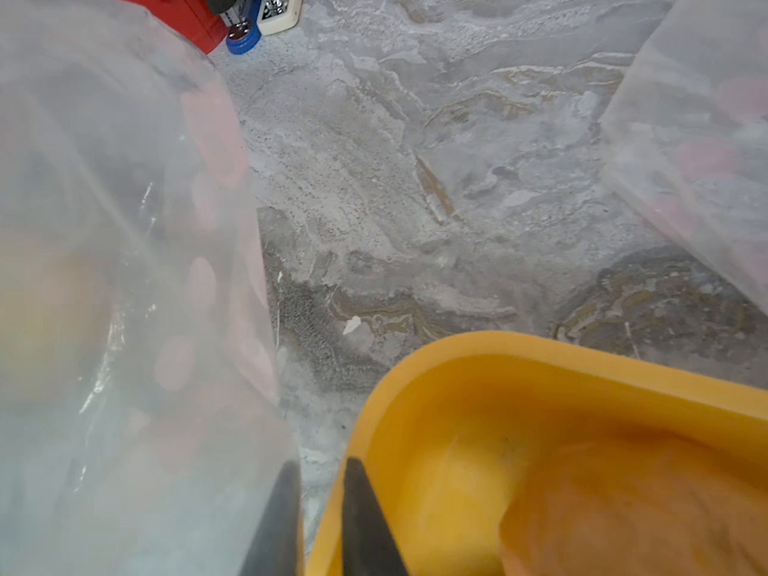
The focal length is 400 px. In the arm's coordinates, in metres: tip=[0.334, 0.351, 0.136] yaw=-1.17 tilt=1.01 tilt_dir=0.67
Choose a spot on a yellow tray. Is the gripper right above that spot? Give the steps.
Yellow tray: at (643, 380)
Going straight down, the gripper lands at: (419, 484)
Gap right in the picture: about 0.081 m
Gap up in the picture: about 0.025 m
Picture right, in the arm's axes = (cos(yaw), sin(yaw)) = (cos(-1.17), sin(-1.17)) = (0.390, -0.921)
Picture up, in the arm's axes = (-sin(yaw), cos(yaw)) = (0.921, 0.390)
Move = gap right * picture right + gap up * picture up = 0.081 * (0.390, -0.921) + 0.025 * (0.921, 0.390) = (0.055, -0.065) m
New position = tip + move = (0.334, 0.351) + (0.055, -0.065) = (0.389, 0.286) m
Length of the move = sqrt(0.055^2 + (-0.065)^2) = 0.085 m
Lined up (within 0.02 m)? 0.085 >= 0.02, so no
